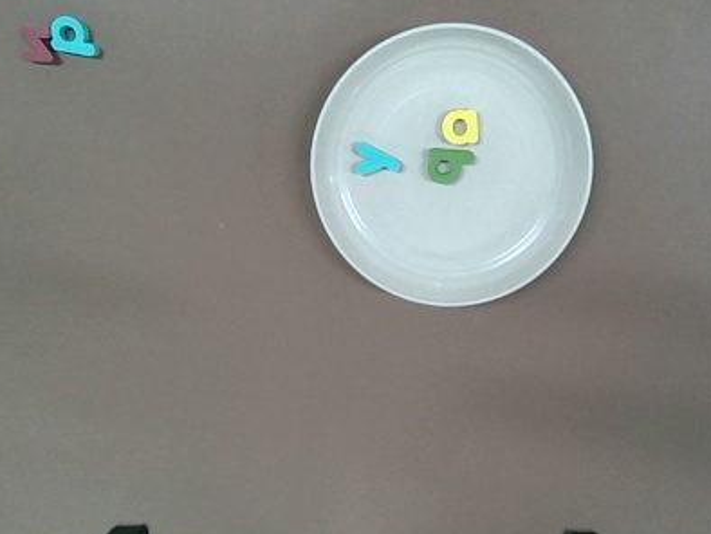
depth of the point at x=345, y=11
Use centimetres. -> ~49.5 cm
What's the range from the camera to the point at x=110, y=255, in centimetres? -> ~56.5 cm
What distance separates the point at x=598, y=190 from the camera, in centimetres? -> ~50.5 cm
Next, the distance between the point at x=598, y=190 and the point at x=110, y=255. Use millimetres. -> ~378 mm
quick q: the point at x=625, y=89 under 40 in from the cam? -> yes
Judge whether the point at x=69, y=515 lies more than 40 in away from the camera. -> no
